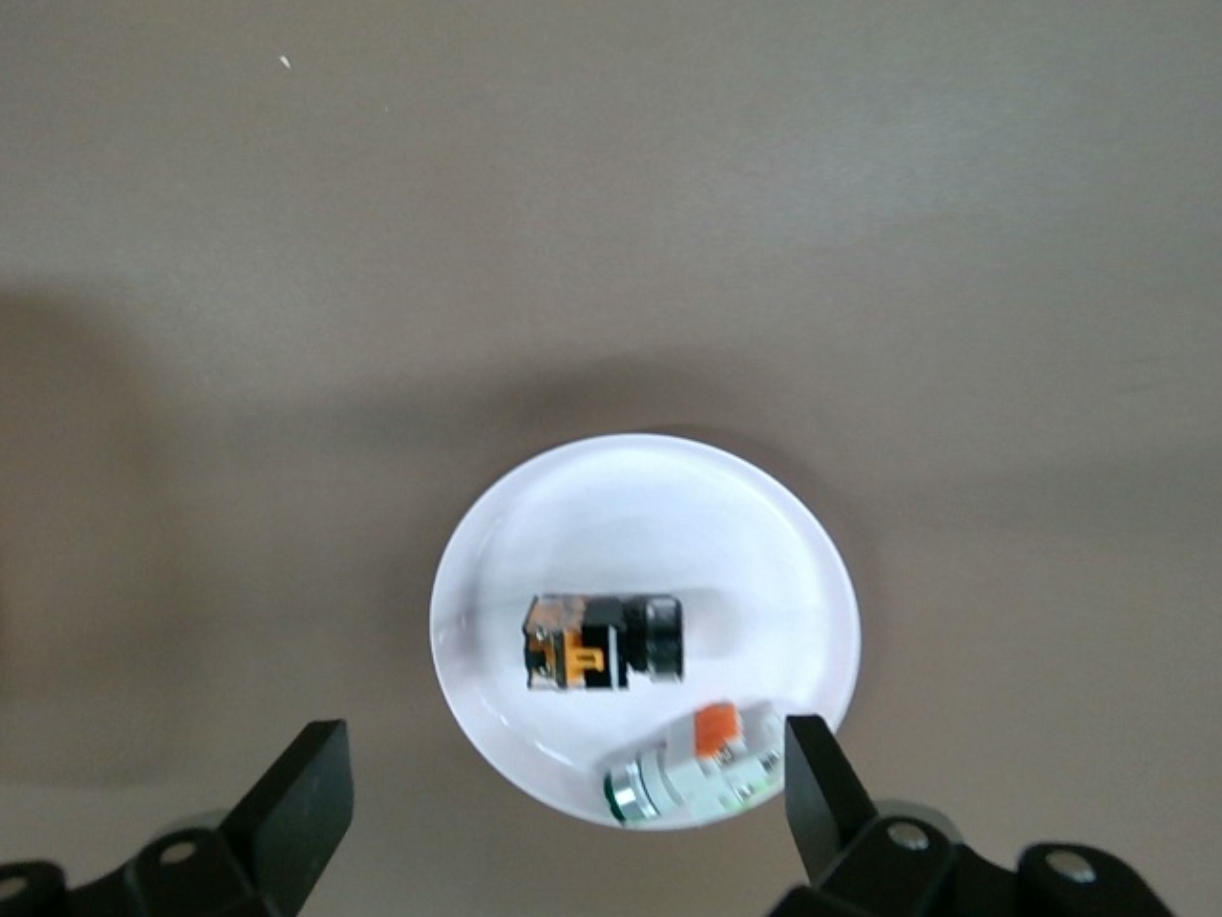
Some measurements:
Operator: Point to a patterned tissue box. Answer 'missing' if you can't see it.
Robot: missing
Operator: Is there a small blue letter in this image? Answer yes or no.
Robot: no
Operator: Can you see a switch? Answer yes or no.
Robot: yes
